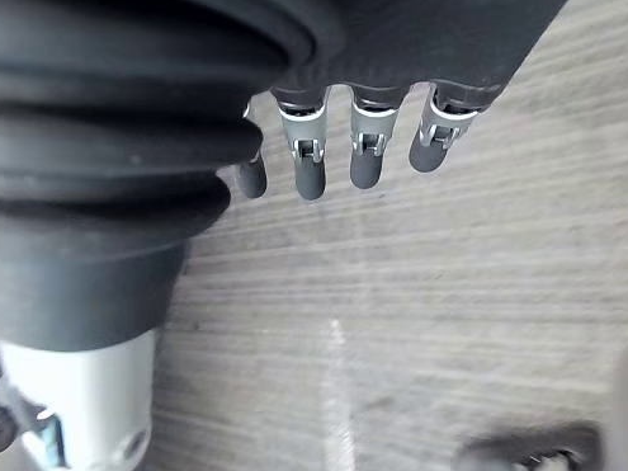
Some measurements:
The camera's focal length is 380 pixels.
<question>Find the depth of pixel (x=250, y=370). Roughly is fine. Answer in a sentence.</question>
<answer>It's about 79cm away.</answer>
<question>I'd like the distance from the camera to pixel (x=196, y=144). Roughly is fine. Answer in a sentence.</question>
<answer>It's roughly 7cm from the lens.</answer>
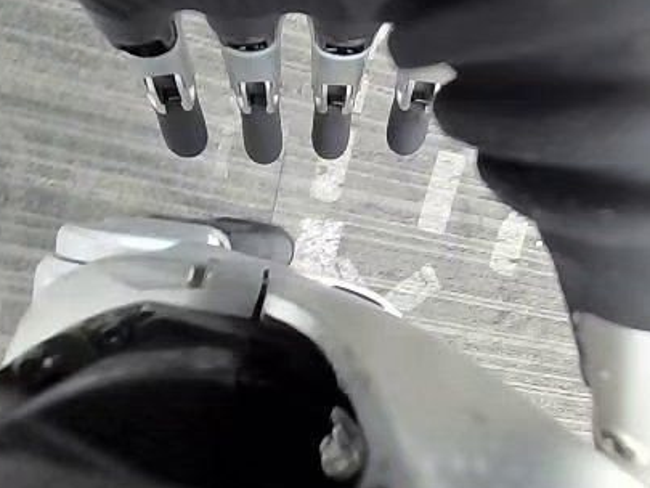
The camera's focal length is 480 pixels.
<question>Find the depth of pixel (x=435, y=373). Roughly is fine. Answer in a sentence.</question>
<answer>It's about 9cm away.</answer>
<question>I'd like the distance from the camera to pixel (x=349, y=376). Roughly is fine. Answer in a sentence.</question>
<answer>It's roughly 9cm from the lens.</answer>
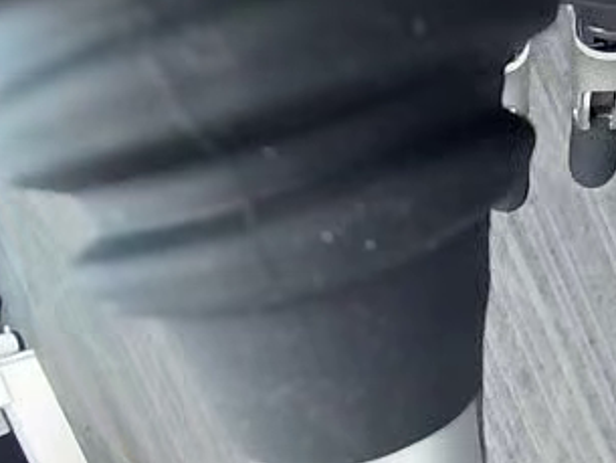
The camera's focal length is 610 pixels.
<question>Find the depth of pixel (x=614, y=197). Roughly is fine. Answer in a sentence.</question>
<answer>It's about 56cm away.</answer>
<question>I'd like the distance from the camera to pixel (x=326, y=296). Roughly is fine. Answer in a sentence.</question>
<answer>It's roughly 6cm from the lens.</answer>
